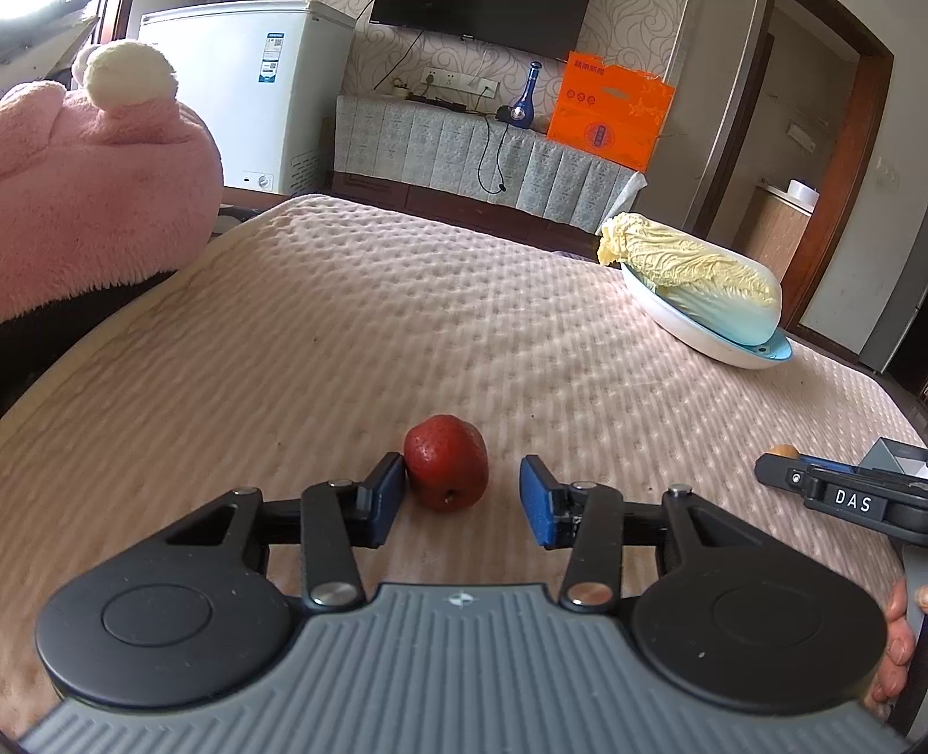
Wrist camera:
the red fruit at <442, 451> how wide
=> About 2.9 centimetres across.
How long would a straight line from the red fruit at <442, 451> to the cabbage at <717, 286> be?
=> ~32.2 centimetres
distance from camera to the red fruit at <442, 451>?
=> It's 14.7 centimetres away.
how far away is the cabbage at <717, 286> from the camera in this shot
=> About 34.0 centimetres from the camera.
